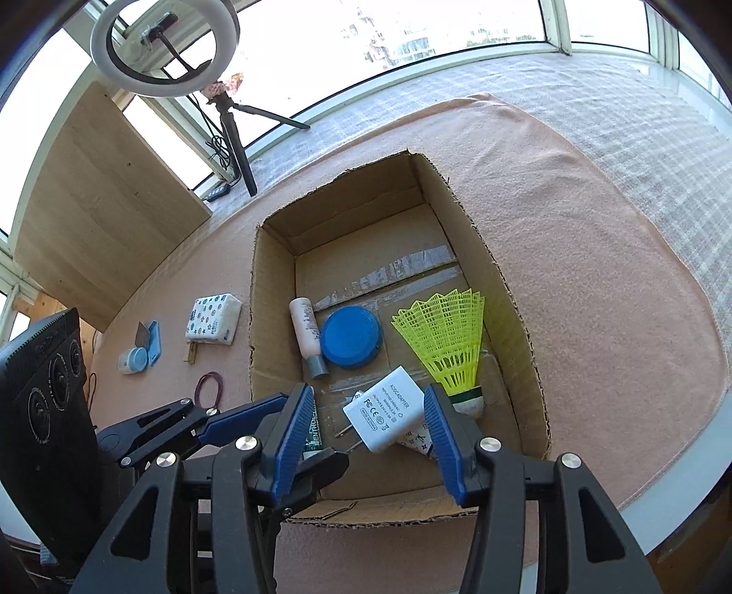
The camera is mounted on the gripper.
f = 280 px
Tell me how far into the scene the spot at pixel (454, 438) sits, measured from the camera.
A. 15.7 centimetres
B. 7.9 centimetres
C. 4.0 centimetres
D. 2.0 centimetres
B.

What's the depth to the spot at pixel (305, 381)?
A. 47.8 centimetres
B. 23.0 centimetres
B.

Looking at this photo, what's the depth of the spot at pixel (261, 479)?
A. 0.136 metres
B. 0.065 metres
B.

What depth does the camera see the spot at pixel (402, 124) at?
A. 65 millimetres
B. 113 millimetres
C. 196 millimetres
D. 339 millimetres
D.

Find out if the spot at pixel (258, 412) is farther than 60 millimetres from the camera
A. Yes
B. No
A.

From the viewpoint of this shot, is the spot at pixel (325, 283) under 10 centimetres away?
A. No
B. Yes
A.

